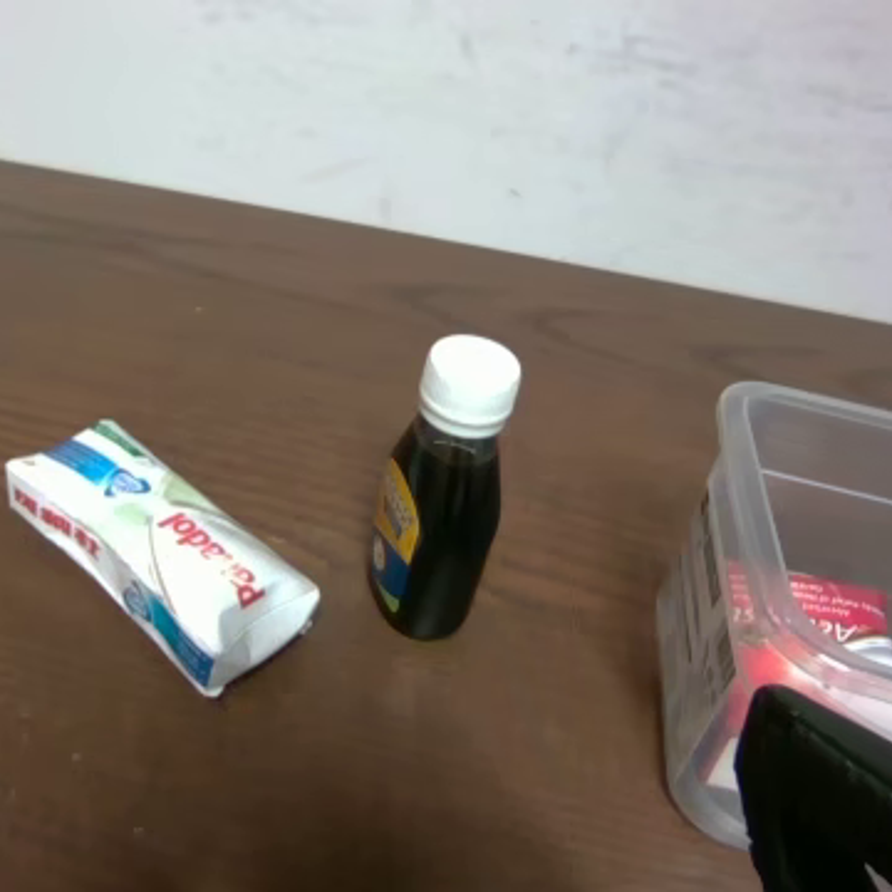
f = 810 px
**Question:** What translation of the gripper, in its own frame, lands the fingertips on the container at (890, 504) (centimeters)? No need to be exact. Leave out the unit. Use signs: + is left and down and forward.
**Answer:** [-20, 7, 18]

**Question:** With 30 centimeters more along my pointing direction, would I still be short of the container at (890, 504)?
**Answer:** No

